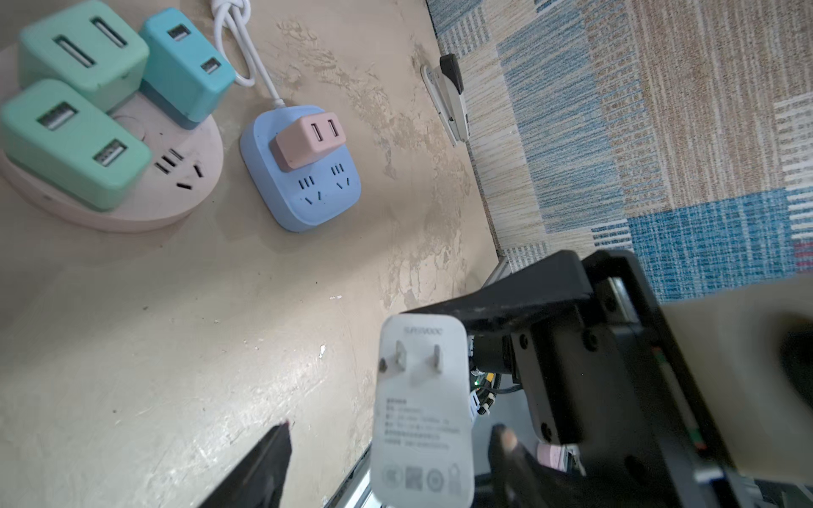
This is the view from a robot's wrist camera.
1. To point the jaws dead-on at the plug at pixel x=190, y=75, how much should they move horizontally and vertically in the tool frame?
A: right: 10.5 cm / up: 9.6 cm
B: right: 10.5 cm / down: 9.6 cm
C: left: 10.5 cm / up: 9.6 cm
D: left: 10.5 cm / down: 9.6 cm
C
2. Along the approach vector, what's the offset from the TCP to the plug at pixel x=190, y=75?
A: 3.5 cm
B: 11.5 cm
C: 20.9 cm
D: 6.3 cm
B
